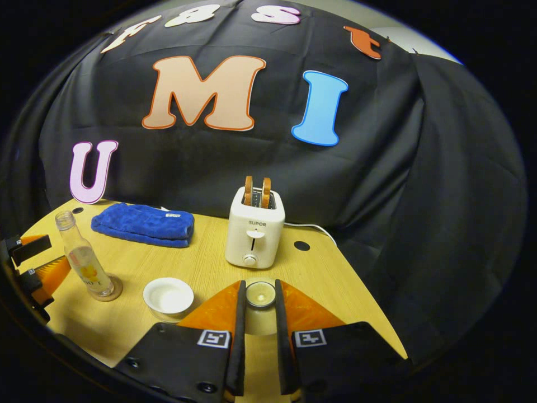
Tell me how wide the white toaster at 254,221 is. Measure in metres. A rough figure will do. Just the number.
0.12

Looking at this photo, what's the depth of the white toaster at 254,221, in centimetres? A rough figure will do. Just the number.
37

